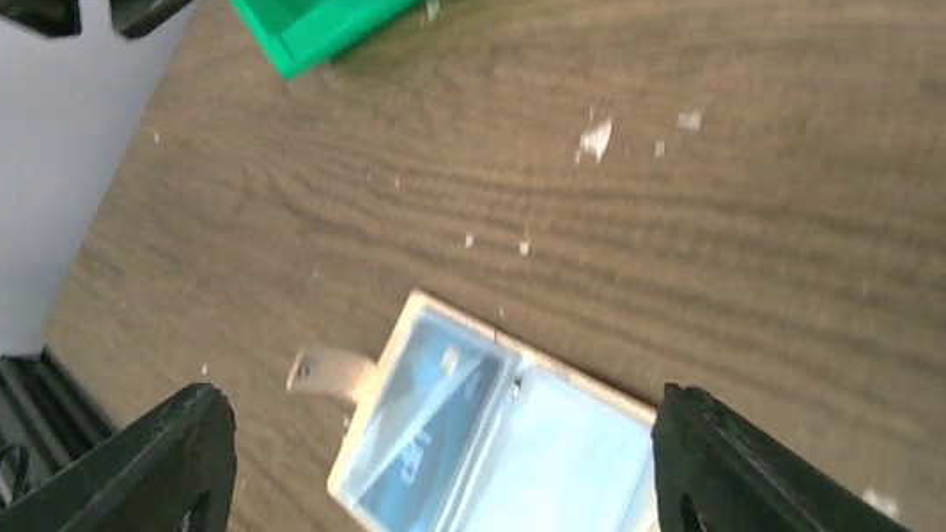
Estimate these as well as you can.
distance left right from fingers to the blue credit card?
left: 15 mm
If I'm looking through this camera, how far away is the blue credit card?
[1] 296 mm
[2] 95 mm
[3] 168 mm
[1] 296 mm
